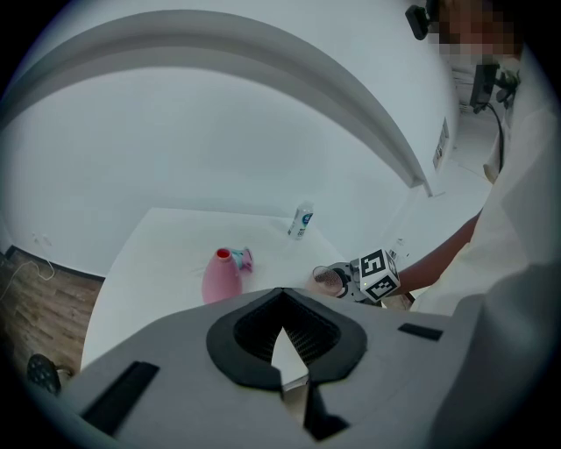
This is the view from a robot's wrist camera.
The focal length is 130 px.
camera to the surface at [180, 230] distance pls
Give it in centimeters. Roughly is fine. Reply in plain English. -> The distance between the lens and the surface at [180, 230] is 40 centimeters.
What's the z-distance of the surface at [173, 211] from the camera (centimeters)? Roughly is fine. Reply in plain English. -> Seen from the camera, the surface at [173, 211] lies at a depth of 47 centimeters.
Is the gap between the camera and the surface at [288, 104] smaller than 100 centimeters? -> yes
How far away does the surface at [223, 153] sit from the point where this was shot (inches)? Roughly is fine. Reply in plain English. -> The surface at [223, 153] is at a depth of 19 inches.
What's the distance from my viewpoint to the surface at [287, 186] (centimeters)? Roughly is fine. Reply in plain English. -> The range from the camera to the surface at [287, 186] is 66 centimeters.
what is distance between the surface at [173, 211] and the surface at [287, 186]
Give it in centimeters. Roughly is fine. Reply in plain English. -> The actual distance between the surface at [173, 211] and the surface at [287, 186] is close to 54 centimeters.
